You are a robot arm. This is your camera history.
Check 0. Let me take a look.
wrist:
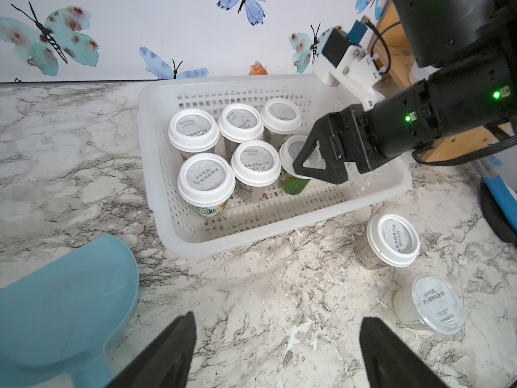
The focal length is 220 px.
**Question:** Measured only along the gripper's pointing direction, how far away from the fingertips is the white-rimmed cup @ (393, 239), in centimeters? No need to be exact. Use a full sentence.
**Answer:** The remaining forward travel before the fingers are even with the white-rimmed cup @ (393, 239) is 20 centimeters.

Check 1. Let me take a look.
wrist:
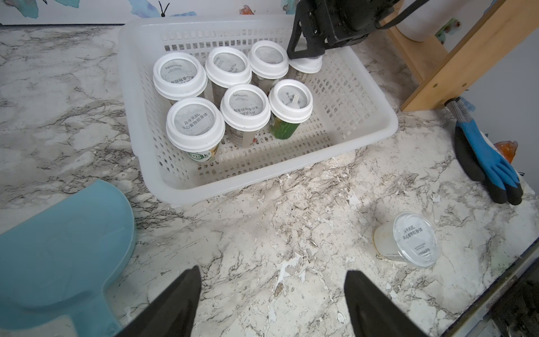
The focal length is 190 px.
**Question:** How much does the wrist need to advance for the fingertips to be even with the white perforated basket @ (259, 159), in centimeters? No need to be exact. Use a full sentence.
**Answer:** Measured along the approach axis, the fingertips are short of the white perforated basket @ (259, 159) by 24 centimeters.

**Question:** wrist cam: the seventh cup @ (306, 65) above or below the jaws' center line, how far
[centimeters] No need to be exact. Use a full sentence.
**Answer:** In the gripper's frame, the seventh cup @ (306, 65) sits relative to its pointing line, up or down, at 9 centimeters up.

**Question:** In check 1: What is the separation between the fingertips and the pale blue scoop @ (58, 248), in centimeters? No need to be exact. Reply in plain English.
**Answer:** Distance from the fingertips to the pale blue scoop @ (58, 248): 29 centimeters.

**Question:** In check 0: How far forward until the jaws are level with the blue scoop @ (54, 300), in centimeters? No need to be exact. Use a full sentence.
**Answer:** Projected onto the approach axis, the distance from the fingertips to the blue scoop @ (54, 300) comes to 12 centimeters.

